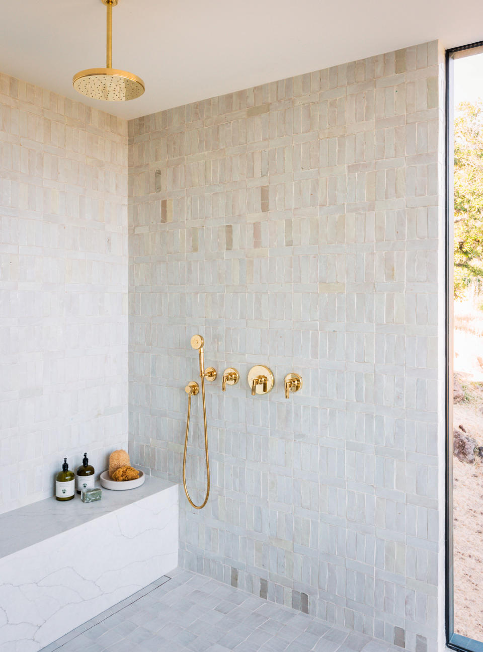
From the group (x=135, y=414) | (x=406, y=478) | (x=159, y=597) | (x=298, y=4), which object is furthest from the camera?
(x=135, y=414)

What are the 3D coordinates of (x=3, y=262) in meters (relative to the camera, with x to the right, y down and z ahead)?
(-1.03, -0.27, 2.26)

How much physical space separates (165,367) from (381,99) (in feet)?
5.23

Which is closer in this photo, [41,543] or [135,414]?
[41,543]

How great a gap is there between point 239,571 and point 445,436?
1.16m

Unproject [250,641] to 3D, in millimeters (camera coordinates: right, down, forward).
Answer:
(37, 1259, 2076)

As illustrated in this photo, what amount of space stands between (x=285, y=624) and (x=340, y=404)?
955 millimetres

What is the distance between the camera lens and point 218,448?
250 centimetres

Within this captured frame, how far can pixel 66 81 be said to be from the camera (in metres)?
2.33

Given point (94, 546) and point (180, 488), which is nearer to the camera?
point (94, 546)

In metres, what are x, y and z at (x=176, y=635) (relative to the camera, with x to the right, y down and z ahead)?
(-0.26, 1.25, 2.11)

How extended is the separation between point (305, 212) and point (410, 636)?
174cm

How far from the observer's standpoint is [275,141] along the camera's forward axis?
2307mm

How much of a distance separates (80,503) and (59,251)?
46.6 inches

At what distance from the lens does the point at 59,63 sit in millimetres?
2160

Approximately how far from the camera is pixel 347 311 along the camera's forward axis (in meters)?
2.12

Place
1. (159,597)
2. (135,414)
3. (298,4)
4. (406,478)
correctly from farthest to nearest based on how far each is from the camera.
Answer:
(135,414), (159,597), (406,478), (298,4)

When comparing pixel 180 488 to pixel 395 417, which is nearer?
pixel 395 417

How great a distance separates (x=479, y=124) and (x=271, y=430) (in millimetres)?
1496

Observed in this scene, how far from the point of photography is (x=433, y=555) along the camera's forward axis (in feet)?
6.42

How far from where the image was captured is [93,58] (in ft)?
6.93

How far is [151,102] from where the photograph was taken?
257cm

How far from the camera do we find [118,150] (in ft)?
9.12
